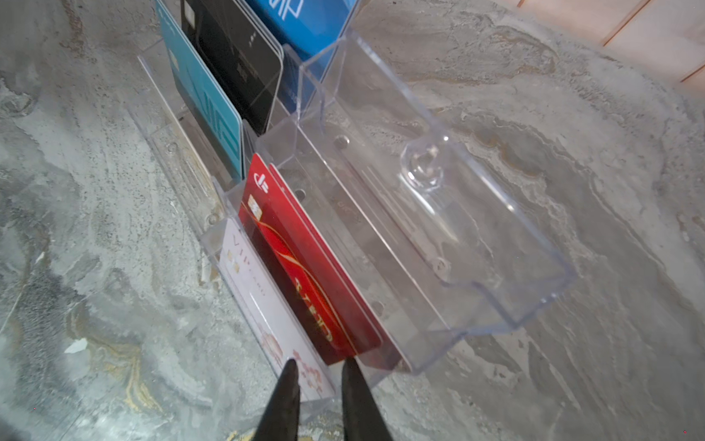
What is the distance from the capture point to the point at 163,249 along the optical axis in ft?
0.548

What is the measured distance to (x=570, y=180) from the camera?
206mm

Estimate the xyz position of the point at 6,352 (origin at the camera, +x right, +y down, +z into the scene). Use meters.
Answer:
(-0.205, 0.074, 0.143)

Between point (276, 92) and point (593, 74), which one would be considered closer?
point (276, 92)

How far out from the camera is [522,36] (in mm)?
237

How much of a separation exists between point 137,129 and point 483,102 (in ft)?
0.845

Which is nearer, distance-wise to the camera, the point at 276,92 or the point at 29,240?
the point at 276,92

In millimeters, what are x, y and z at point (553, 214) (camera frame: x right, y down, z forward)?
(128, -4, 198)

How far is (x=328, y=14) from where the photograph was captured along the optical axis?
10.7 centimetres

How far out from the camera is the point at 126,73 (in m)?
0.200

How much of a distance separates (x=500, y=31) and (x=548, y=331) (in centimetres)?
21.1

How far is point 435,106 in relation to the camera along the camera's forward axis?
0.214 meters

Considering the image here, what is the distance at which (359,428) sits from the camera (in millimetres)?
67

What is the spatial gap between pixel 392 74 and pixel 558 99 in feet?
0.402

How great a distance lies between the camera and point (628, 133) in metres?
0.219

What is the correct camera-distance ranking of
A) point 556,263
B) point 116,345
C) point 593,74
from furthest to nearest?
point 593,74 → point 556,263 → point 116,345

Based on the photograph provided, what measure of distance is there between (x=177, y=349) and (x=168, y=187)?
9.8 centimetres

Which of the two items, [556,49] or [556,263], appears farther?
[556,49]

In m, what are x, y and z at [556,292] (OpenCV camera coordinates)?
(0.119, 0.040, 0.182)

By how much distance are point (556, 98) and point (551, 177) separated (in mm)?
62

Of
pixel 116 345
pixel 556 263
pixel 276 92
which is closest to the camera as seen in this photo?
pixel 276 92

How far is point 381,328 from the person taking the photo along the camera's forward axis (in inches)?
3.92

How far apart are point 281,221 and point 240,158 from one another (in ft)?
0.179
